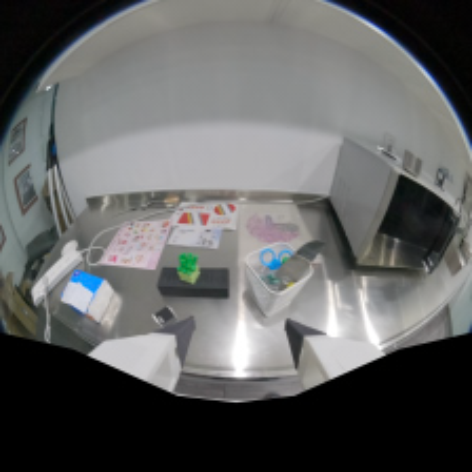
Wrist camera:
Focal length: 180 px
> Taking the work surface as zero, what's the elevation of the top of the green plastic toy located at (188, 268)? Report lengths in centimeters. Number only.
9.3
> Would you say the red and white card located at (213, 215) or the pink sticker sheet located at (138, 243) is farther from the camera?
red and white card
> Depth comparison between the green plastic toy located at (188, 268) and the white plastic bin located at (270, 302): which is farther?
green plastic toy
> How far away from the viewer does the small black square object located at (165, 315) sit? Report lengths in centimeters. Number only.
33.2
